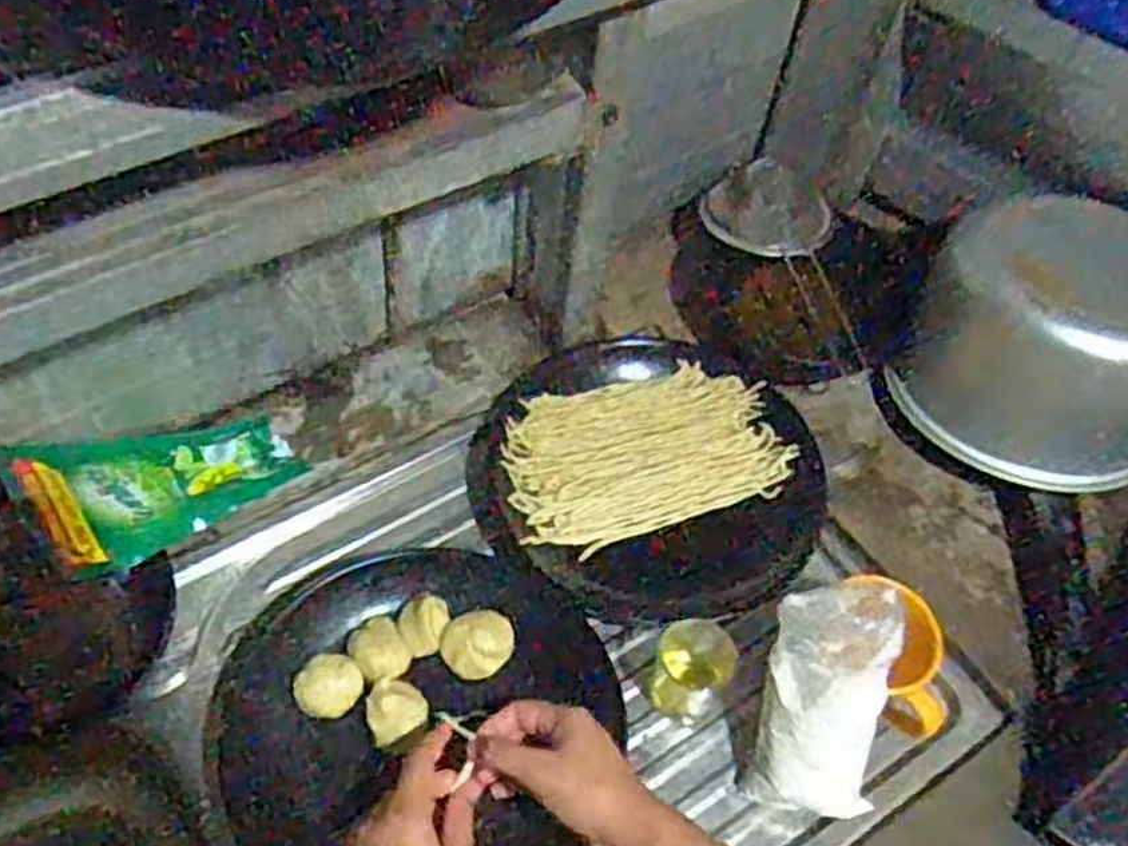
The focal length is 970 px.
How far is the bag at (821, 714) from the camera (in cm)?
61.5
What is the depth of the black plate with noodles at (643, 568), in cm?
74.8
